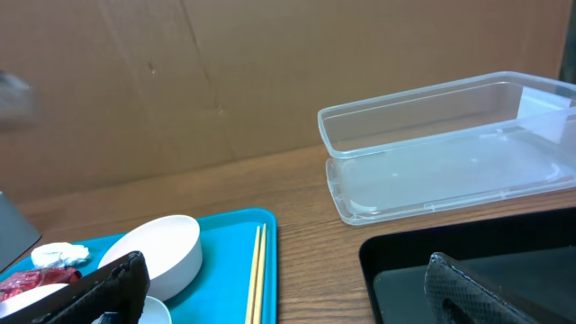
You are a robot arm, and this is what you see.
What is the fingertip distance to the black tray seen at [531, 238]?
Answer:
About 12.2 in.
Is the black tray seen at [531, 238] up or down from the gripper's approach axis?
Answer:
Down.
